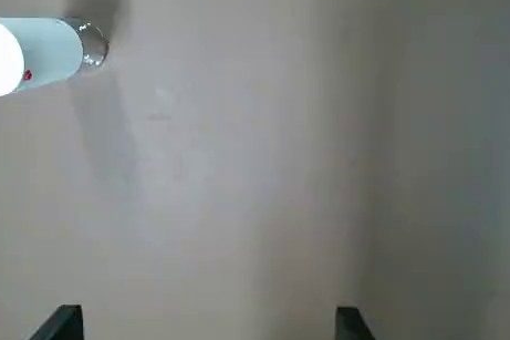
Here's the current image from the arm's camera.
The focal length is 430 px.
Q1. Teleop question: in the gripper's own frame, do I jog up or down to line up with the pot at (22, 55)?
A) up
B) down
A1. A

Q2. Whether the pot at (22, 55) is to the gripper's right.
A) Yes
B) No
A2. B

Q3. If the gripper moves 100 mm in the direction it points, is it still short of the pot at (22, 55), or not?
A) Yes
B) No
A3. A

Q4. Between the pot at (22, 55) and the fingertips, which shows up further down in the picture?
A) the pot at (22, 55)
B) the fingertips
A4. B

